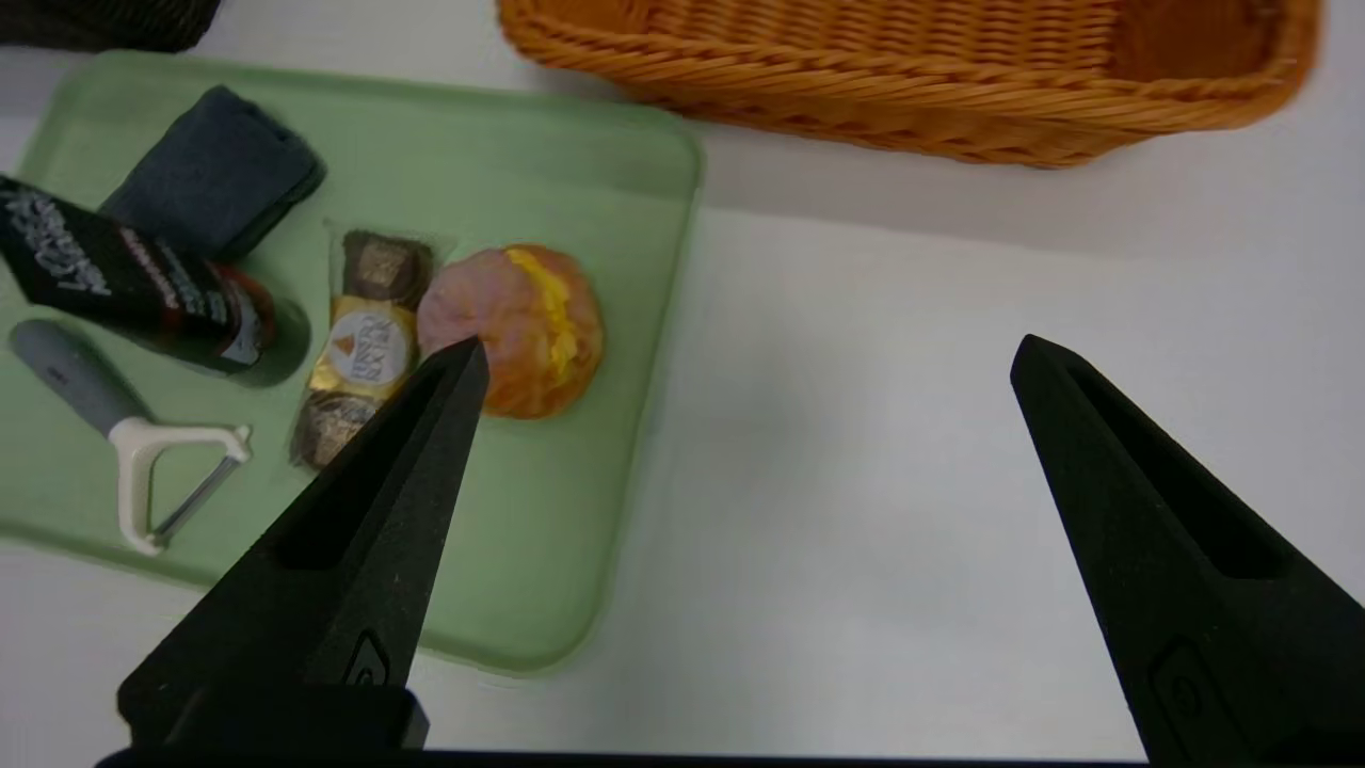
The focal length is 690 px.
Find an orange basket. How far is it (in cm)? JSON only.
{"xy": [983, 81], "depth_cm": 23.9}
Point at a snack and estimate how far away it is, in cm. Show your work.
Location: (509, 297)
Opposite edges: (418, 331), (603, 331)
Apparent span = 603 - 418 = 185 px
Real span ≈ 7.5 cm
Depth = focal length * real span / apparent span = 690 * 7.5 / 185 = 28.0 cm
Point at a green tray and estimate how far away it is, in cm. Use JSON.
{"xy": [495, 169], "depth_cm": 35.5}
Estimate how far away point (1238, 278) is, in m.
0.298
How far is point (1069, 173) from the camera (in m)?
0.320
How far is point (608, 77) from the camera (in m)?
0.274
